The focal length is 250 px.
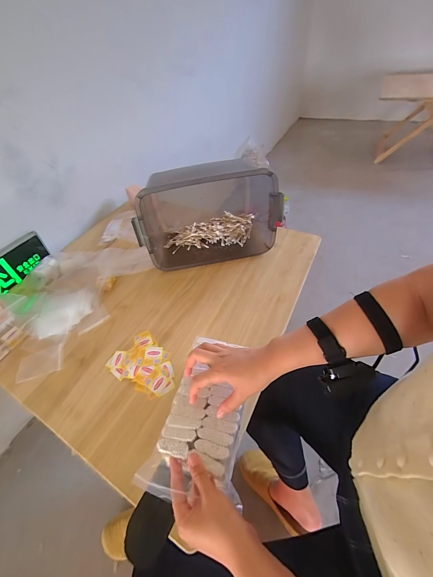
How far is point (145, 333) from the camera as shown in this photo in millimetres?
617

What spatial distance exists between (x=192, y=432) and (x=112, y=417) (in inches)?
7.37

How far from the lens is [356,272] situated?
1.499 metres

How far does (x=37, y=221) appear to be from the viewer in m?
0.875

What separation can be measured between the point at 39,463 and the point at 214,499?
92.7 cm

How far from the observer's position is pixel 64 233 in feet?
3.184

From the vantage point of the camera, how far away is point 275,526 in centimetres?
77.9

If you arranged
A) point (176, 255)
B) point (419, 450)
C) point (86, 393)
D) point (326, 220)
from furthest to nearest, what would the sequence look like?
point (326, 220) → point (176, 255) → point (86, 393) → point (419, 450)

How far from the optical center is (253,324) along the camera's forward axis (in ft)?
2.028

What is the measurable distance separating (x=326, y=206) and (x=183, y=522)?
206.8 centimetres

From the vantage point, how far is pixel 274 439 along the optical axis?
26.53 inches

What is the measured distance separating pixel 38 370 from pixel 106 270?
31.0 cm

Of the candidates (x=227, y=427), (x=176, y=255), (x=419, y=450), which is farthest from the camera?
(x=176, y=255)

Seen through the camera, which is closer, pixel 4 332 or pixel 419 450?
pixel 419 450

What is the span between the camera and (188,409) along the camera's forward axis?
0.435 meters

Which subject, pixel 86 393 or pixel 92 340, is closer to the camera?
pixel 86 393

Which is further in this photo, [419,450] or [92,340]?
[92,340]

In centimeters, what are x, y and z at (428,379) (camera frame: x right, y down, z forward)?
(16.0, 6.8, 20.5)

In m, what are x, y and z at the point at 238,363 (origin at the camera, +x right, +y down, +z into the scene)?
(0.033, 0.112, 0.395)

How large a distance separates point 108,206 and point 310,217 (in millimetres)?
1443

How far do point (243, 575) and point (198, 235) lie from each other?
0.730 meters

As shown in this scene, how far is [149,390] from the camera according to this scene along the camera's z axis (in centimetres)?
53.2

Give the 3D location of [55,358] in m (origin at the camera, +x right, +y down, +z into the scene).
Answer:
(-0.377, 0.162, 0.587)
